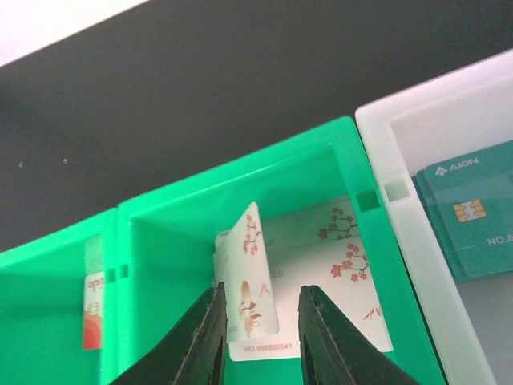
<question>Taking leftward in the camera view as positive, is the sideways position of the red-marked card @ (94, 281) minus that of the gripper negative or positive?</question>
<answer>positive</answer>
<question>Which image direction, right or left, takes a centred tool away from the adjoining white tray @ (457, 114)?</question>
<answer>left</answer>
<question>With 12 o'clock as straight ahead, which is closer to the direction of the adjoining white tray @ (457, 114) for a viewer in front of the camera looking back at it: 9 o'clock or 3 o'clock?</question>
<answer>9 o'clock</answer>
